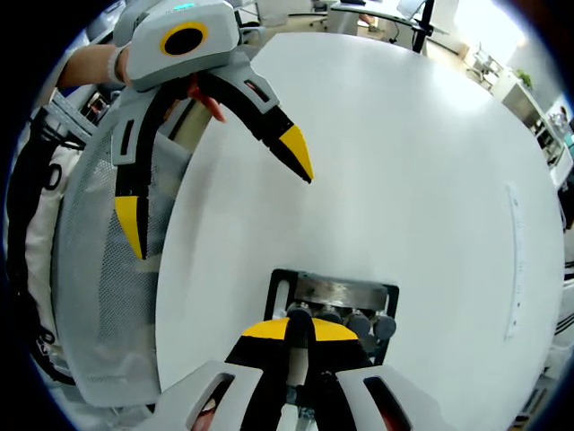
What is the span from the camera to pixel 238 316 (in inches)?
7.23

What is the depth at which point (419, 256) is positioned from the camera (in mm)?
178

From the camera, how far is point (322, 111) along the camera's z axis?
0.768 ft

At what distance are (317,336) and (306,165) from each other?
0.119 metres

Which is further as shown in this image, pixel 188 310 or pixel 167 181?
pixel 167 181

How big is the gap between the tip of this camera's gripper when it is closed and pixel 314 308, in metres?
0.018

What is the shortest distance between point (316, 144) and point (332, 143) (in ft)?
0.067

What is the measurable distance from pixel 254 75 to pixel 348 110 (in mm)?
172

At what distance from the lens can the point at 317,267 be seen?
187 millimetres

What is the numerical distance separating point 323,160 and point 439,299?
21.7 centimetres

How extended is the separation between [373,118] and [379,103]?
46 mm

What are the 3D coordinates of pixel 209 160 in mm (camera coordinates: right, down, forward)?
(-119, -94, 234)

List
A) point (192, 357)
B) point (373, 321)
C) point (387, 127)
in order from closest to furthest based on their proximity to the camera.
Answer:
1. point (373, 321)
2. point (192, 357)
3. point (387, 127)

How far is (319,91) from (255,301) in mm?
313

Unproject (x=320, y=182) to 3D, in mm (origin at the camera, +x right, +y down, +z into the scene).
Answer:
(28, -51, 208)

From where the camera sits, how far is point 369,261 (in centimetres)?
18.3

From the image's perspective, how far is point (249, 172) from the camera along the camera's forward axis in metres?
0.221

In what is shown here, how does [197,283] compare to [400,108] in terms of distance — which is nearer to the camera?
[197,283]

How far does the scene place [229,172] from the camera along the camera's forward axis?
22.4cm

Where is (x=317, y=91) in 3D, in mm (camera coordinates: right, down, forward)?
(35, -220, 247)

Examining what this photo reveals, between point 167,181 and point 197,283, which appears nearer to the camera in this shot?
point 197,283

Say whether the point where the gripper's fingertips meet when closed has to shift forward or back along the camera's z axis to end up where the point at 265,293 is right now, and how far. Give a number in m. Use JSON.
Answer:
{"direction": "forward", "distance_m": 0.061}

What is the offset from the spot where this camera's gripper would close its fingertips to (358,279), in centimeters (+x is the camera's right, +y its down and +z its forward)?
(5.9, -1.0, 5.4)

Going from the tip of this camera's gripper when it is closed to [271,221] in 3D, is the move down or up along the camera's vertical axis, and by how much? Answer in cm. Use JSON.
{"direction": "up", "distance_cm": 6.9}

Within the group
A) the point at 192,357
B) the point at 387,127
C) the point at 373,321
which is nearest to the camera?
the point at 373,321

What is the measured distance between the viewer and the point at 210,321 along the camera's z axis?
185mm

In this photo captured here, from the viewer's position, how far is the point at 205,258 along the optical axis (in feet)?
0.665
